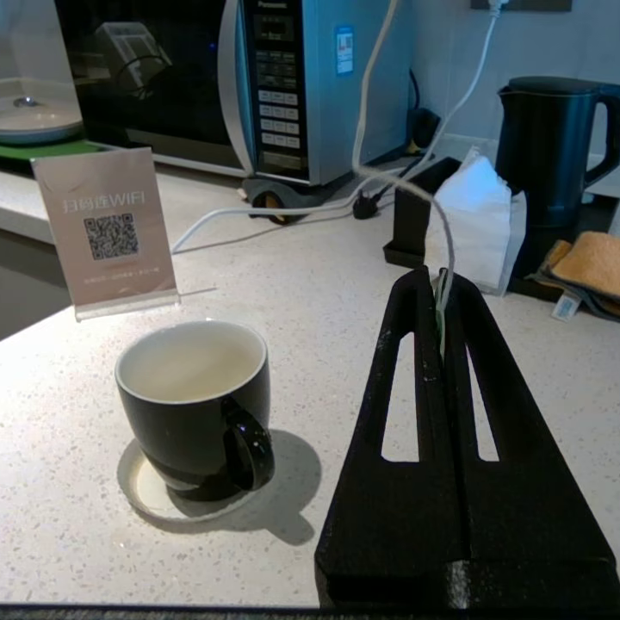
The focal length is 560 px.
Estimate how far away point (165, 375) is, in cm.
37.1
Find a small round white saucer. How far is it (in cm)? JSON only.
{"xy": [153, 500], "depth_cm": 36.5}
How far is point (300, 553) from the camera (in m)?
0.338
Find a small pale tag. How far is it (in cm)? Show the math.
Position in the image: (99, 190)
Opposite edges: (91, 154), (121, 311)
Apparent size = √((121 − 91)² + (311 − 154)²) = 160 px
True size ≈ 15.6 cm
Depth = focal length × true size ÷ apparent size = 560 × 15.6 ÷ 160 = 54.6 cm
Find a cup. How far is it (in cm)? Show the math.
Position in the image: (191, 373)
Opposite edges: (188, 323), (201, 500)
Apparent size = √((201 − 188)² + (500 − 323)²) = 177 px
True size ≈ 11.6 cm
Depth = focal length × true size ÷ apparent size = 560 × 11.6 ÷ 177 = 36.7 cm
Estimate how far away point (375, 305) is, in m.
0.589
